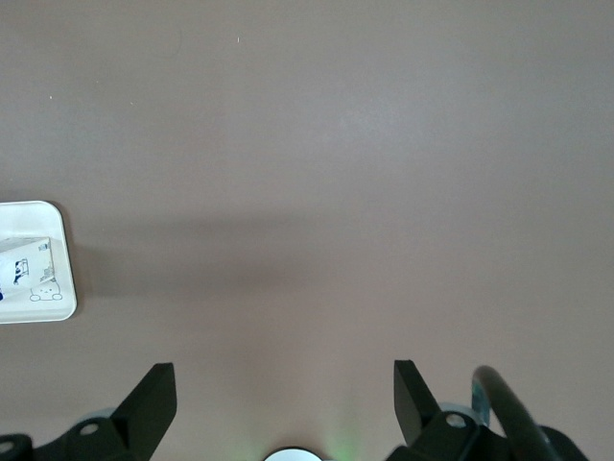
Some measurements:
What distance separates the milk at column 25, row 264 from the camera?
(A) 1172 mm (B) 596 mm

B

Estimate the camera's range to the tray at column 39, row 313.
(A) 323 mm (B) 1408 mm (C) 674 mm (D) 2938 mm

C

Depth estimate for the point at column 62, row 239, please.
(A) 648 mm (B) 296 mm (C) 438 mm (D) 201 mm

A

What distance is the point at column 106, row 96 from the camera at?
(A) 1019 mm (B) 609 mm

B

